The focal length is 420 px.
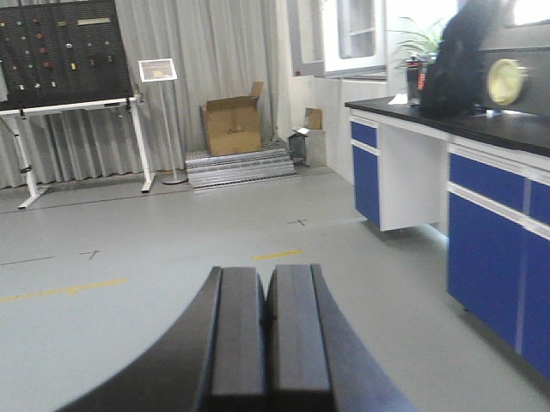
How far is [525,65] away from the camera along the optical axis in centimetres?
136.0

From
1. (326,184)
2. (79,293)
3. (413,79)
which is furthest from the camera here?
(326,184)

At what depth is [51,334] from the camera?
181.4 cm

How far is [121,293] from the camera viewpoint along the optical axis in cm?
209.1

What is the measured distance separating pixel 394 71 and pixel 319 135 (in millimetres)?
1619

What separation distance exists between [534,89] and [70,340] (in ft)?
6.38

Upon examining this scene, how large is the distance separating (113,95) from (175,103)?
2.816 feet

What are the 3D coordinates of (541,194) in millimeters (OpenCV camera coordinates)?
(745, 20, 1149)

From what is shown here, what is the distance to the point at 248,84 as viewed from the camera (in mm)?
4437

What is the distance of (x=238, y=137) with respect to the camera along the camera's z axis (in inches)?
157.87

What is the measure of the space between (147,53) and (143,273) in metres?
2.64

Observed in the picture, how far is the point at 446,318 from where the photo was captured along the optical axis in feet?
5.41

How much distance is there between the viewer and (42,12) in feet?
11.16

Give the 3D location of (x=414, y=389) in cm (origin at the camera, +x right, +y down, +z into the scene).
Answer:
(46.5, 63.0, 132.7)

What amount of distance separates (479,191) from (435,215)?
0.95 meters

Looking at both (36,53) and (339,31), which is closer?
(339,31)

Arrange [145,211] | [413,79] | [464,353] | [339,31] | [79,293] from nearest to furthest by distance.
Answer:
[464,353] → [413,79] → [79,293] → [339,31] → [145,211]

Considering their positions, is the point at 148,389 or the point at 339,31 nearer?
the point at 148,389

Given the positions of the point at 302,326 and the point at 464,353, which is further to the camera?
the point at 464,353

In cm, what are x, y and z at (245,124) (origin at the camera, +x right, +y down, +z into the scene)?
(-18.7, -59.6, 399.3)

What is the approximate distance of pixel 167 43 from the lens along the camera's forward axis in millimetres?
4186

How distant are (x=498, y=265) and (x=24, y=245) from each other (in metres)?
2.76

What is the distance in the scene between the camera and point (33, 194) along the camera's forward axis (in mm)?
3907
